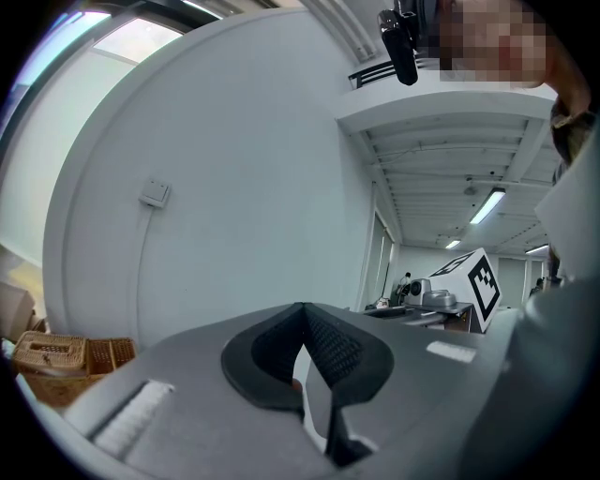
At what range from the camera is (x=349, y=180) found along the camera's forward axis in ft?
4.085

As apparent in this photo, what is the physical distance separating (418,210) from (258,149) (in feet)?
10.780

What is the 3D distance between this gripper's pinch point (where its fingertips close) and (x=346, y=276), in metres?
1.336

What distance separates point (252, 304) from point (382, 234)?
11.213 feet

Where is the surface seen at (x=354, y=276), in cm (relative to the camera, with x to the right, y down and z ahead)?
(60.4, 44.6, 151.8)

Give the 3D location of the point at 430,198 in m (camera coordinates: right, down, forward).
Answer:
(2.303, -0.690, 1.958)

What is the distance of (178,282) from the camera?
0.380 m

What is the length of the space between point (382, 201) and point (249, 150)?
2407mm

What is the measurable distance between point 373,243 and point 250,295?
106.35 inches

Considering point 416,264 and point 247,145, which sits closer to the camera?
point 247,145

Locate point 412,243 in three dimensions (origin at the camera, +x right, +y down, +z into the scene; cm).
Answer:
(400.8, 23.1, 432.8)

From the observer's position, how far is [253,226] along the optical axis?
0.588 meters

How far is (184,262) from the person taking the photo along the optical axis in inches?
15.62

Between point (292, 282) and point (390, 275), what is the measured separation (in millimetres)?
4969

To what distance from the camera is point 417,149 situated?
1.201 m

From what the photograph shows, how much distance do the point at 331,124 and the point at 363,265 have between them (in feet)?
5.201

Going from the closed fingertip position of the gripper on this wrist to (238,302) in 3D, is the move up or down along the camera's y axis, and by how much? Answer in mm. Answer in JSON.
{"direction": "down", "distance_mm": 228}

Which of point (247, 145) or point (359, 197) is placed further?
point (359, 197)

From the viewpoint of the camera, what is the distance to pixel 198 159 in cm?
39.8

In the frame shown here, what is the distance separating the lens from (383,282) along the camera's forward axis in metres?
4.176

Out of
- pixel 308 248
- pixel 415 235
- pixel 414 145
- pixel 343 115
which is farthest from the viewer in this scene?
pixel 415 235

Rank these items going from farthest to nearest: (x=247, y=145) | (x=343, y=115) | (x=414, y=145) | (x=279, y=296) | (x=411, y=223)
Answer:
(x=411, y=223), (x=414, y=145), (x=343, y=115), (x=279, y=296), (x=247, y=145)

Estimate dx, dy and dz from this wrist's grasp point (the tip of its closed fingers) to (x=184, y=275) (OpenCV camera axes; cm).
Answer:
(-41.1, 7.8, 28.6)

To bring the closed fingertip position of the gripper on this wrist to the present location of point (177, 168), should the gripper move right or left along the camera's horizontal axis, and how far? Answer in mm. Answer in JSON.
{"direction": "left", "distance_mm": 419}

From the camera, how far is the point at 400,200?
2.378 meters

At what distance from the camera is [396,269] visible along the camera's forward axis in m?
4.629

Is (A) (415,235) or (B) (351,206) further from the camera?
(A) (415,235)
